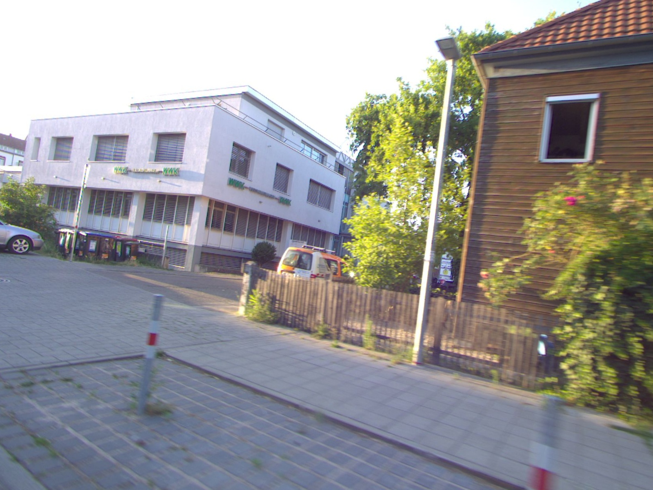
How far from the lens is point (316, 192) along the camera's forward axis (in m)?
32.0

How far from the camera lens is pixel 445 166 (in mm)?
6062

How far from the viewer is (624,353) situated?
179 inches

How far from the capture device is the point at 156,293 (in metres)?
10.6

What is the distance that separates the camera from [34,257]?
13.9 m

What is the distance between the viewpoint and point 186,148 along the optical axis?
23.2m

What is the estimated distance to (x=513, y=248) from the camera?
26.2ft

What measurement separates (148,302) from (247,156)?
17.7m

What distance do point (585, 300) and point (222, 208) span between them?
87.1 feet

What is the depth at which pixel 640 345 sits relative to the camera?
4.50m

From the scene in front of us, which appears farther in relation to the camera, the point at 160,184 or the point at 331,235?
the point at 331,235

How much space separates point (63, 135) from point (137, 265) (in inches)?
765

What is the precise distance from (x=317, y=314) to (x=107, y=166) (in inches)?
965

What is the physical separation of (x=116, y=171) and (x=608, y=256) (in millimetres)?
27294

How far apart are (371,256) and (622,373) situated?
679 centimetres

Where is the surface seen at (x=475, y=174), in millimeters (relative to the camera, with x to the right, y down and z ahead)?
(3229, -1457, 8568)

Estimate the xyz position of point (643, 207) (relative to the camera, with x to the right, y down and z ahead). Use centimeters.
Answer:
(396, -46, 480)

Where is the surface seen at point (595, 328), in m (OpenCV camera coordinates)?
(3.37, 1.01, 4.82)

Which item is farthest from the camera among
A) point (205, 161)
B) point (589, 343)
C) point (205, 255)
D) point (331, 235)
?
point (331, 235)

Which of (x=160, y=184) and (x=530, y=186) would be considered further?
(x=160, y=184)

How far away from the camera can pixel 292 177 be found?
94.5 ft

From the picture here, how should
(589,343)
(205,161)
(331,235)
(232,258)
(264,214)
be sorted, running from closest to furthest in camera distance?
1. (589,343)
2. (205,161)
3. (232,258)
4. (264,214)
5. (331,235)

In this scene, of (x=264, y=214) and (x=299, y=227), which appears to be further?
(x=299, y=227)
